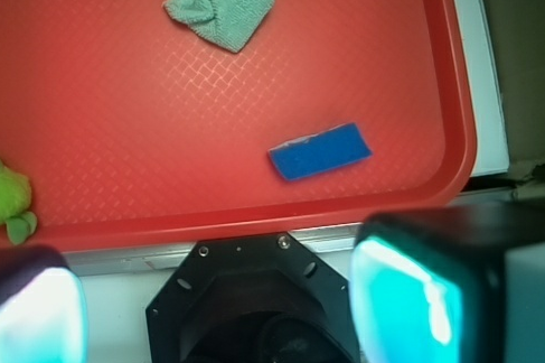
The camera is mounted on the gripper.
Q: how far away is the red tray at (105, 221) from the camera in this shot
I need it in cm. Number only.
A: 27.6
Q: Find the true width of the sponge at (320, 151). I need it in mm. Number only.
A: 28
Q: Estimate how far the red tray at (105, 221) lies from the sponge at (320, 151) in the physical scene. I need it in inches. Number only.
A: 6.6
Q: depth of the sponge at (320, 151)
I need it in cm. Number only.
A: 26.2
